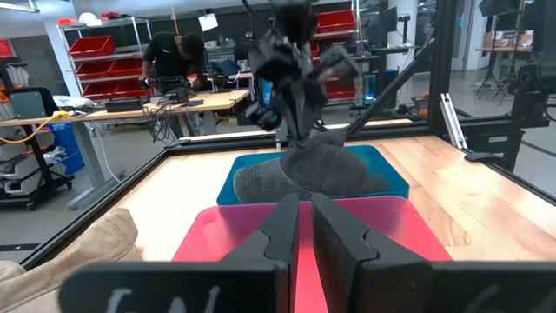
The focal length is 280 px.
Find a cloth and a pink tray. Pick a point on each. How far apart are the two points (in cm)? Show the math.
Cloth: at (317, 168), depth: about 38.8 cm
Pink tray: at (224, 224), depth: about 35.6 cm
Gap across the image: about 14.1 cm
Depth gap = 38.8 - 35.6 = 3.2 cm
Distance = sqrt(gap across the image^2 + depth gap^2) = sqrt(14.1^2 + 3.2^2) = 14.5 cm
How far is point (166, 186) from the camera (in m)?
0.628
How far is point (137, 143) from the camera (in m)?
3.980
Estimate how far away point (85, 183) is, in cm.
310.5
